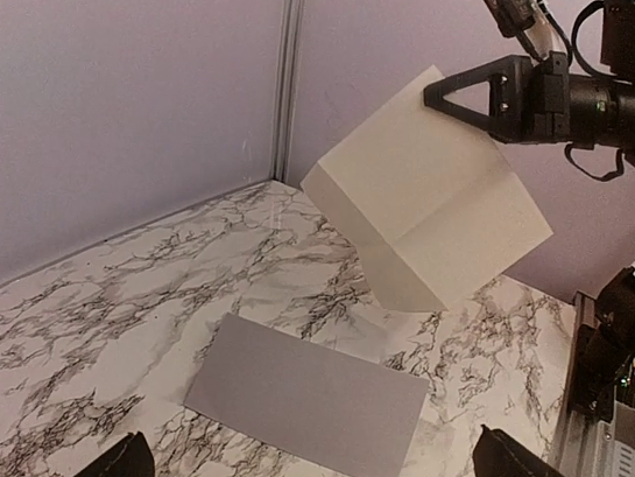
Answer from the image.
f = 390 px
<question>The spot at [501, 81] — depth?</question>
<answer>approximately 26 cm</answer>
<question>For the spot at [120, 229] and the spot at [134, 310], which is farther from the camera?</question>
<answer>the spot at [120, 229]</answer>
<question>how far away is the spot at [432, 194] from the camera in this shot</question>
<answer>approximately 31 cm</answer>
